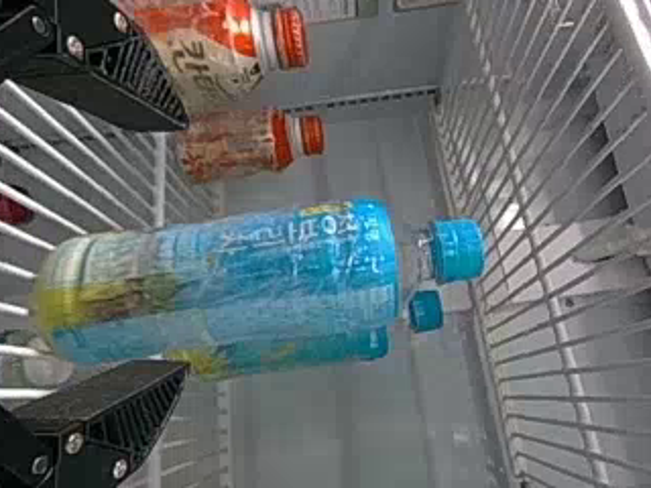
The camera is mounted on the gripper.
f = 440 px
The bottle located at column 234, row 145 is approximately 5cm in width.
